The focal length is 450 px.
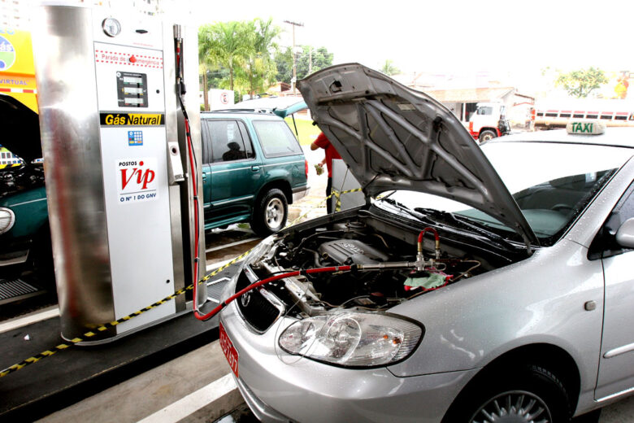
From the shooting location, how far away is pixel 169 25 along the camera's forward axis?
3.24 metres

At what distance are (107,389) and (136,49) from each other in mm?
2305

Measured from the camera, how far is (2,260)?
391cm

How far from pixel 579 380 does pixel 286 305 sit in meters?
1.42

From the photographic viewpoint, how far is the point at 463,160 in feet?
7.01

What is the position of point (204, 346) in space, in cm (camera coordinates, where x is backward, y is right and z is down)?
(-354, -89, 107)

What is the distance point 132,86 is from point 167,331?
187 cm

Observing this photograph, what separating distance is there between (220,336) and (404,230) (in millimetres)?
1284

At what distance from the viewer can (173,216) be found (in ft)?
11.5

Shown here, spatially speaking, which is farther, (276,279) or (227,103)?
(227,103)

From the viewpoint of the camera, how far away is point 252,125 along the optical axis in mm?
6277

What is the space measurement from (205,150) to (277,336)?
13.0ft

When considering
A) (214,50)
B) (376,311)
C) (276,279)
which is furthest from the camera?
(214,50)

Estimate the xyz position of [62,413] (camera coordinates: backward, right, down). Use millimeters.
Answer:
(-2742, -1559, 1240)

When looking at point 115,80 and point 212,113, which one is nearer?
point 115,80

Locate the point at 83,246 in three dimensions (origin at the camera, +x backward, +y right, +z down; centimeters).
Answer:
(-308, -161, 24)

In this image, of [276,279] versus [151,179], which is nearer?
[276,279]

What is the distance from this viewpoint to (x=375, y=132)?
2748mm

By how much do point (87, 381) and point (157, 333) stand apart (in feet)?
2.18

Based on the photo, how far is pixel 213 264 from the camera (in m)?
5.34

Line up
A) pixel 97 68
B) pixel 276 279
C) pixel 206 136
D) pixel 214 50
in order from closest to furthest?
pixel 276 279, pixel 97 68, pixel 206 136, pixel 214 50

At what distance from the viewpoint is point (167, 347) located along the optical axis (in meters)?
3.29

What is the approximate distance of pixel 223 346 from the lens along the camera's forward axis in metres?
2.49
